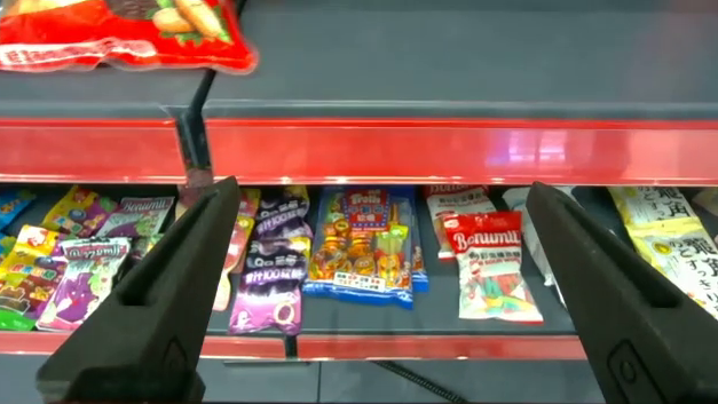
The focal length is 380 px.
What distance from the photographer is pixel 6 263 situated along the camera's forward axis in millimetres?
570

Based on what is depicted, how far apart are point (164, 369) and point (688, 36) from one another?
1.209 ft

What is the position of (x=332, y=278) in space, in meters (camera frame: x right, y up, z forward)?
(-0.038, -0.111, 0.540)

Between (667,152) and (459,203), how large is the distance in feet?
1.34

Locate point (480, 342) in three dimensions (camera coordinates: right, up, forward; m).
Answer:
(0.172, -0.199, 0.524)

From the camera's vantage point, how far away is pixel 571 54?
250 mm

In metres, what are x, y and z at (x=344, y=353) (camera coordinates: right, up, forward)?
(-0.021, -0.216, 0.531)

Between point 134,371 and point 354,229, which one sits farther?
point 354,229

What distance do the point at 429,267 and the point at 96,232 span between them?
55.6cm

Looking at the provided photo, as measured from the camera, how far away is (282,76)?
233 mm

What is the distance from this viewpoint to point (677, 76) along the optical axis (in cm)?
23.6

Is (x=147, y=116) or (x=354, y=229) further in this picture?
(x=354, y=229)

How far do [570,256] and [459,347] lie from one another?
0.47 m

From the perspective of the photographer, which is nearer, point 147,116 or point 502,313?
point 147,116

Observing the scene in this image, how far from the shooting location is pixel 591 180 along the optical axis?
229mm

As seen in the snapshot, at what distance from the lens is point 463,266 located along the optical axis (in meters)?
0.57

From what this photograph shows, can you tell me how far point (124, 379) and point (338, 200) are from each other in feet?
1.83

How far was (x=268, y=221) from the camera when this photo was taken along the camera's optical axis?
24.77 inches

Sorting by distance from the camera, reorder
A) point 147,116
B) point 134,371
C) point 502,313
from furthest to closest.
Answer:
point 502,313
point 147,116
point 134,371

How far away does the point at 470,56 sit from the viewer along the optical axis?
24.8 centimetres

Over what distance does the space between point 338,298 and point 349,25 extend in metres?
0.38

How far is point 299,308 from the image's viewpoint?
53.7 centimetres

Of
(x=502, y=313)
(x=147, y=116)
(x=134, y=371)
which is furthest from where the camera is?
(x=502, y=313)
